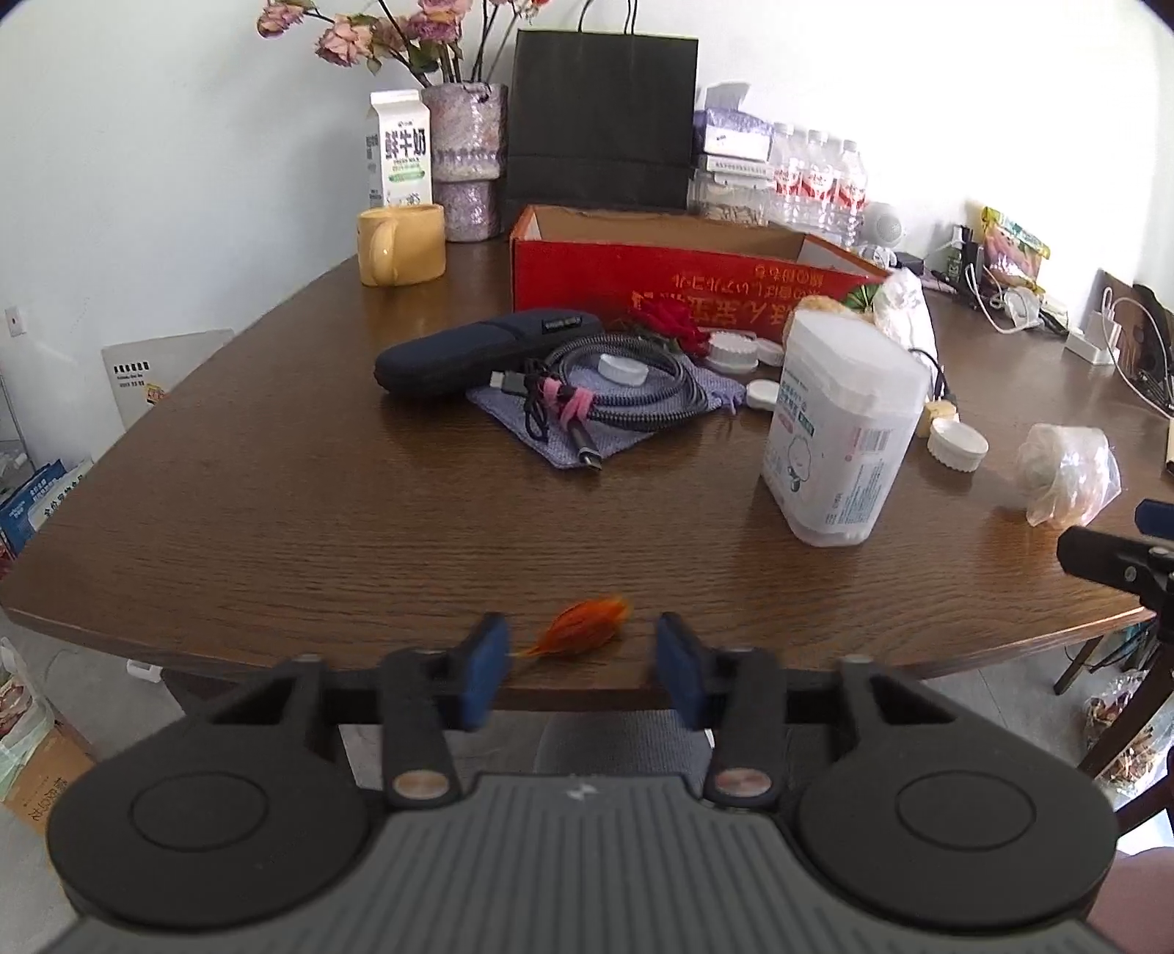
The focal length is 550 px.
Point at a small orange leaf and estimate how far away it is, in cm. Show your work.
Position in the image: (588, 624)
Edges: (525, 650), (629, 608)
Span in pixels = sqrt((629 - 525)^2 + (650 - 608)^2) = 112 px
Real span: about 3.6 cm
Depth = focal length * real span / span in pixels = 550 * 3.6 / 112 = 17.7 cm
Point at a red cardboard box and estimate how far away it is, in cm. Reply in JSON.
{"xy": [739, 276], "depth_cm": 37.7}
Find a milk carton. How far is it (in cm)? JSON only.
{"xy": [397, 137], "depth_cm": 57.4}
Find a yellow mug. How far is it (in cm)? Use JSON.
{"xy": [401, 240], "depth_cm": 48.4}
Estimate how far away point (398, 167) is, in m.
0.598
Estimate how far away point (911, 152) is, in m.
0.700
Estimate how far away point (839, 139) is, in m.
0.695
